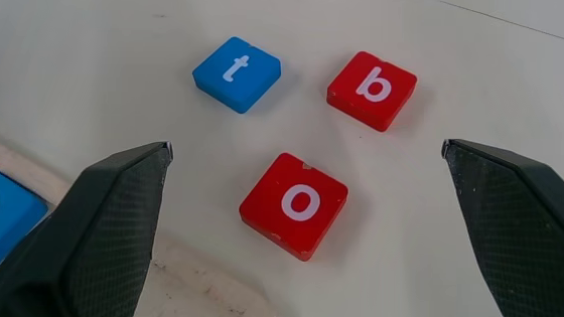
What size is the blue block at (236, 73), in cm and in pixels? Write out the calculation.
Actual span ≈ 3.3 cm
Endpoints: (213, 97), (260, 50)
Span in the image = sqrt((260 - 213)^2 + (97 - 50)^2) = 66 px
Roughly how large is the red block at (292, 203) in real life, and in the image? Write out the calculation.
Actual span ≈ 3.2 cm
Endpoints: (270, 239), (315, 169)
Span in the image = sqrt((315 - 270)^2 + (239 - 169)^2) = 83 px
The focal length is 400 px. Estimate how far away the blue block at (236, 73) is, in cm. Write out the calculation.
Distance from the camera = focal length * actual span / span in the image = 400 * 3.3 / 66 = 20.0 cm
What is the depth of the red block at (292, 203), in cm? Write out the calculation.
Distance from the camera = focal length * actual span / span in the image = 400 * 3.2 / 83 = 15.4 cm
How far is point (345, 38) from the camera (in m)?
0.219
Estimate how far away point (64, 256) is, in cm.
5.7
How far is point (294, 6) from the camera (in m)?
0.237
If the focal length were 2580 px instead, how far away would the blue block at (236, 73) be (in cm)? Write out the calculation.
Distance from the camera = focal length * actual span / span in the image = 2580 * 3.3 / 66 = 129.0 cm
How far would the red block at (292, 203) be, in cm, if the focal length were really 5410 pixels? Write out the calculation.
Distance from the camera = focal length * actual span / span in the image = 5410 * 3.2 / 83 = 208.6 cm
